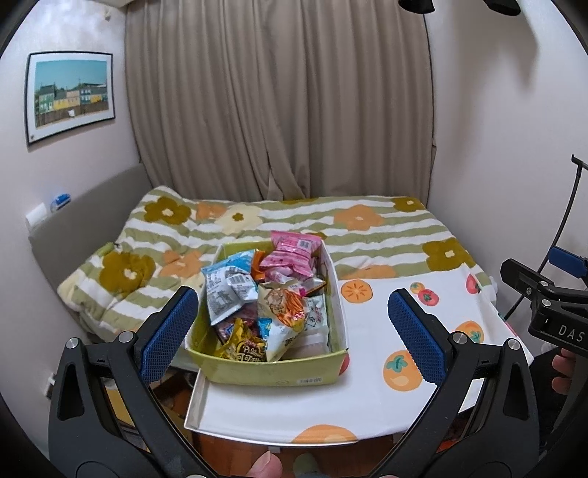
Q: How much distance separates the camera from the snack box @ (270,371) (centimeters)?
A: 28.5 centimeters.
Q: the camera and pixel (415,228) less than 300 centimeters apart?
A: Yes.
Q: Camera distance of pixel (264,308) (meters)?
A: 0.344 meters.
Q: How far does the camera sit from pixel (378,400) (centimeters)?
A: 29.9 centimeters.
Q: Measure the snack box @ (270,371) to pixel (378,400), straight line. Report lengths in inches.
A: 8.3 inches.
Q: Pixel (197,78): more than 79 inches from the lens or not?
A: No.
